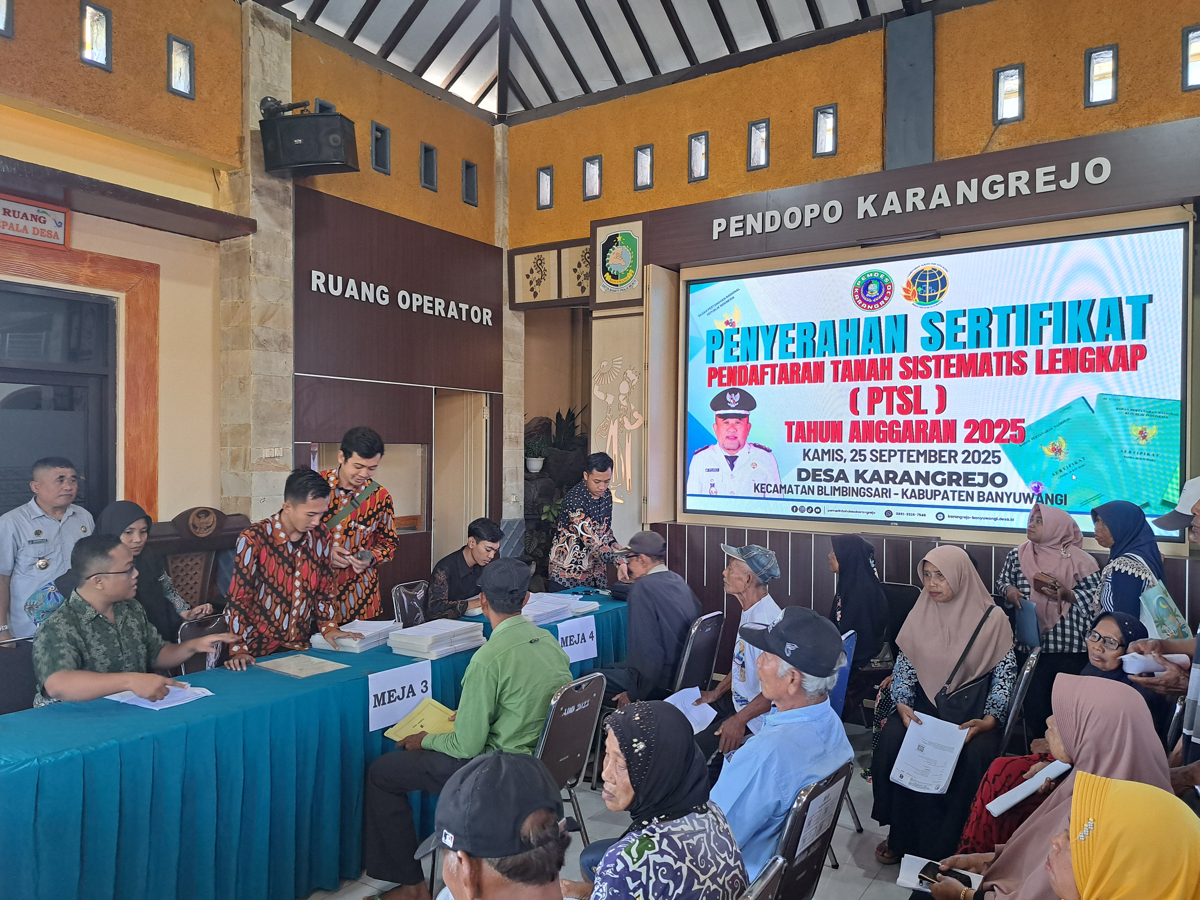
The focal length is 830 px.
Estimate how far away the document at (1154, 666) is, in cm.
255.0
